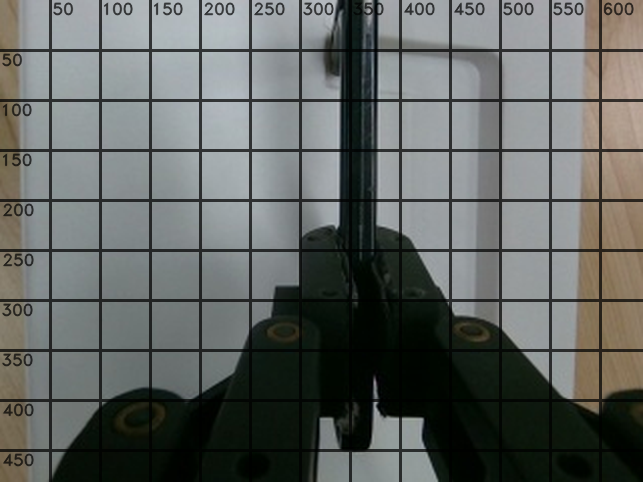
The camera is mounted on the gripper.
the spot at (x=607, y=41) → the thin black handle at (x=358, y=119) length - 166 mm
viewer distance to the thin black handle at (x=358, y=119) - 81 mm
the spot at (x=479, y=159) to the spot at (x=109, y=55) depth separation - 38 mm
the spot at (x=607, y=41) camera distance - 184 mm
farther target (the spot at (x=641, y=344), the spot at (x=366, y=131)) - the spot at (x=641, y=344)
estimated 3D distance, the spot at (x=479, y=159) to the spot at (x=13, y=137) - 149 mm
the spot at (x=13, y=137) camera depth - 140 mm
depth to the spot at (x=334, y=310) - 72 mm
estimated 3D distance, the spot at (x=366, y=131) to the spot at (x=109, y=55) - 59 mm
